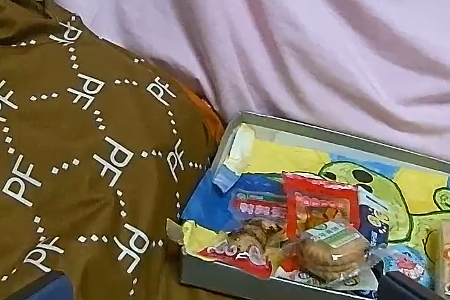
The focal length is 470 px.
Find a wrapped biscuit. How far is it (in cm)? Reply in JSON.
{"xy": [331, 254], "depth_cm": 34.3}
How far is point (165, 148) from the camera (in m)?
0.393
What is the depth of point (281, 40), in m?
0.529
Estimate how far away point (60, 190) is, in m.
0.338
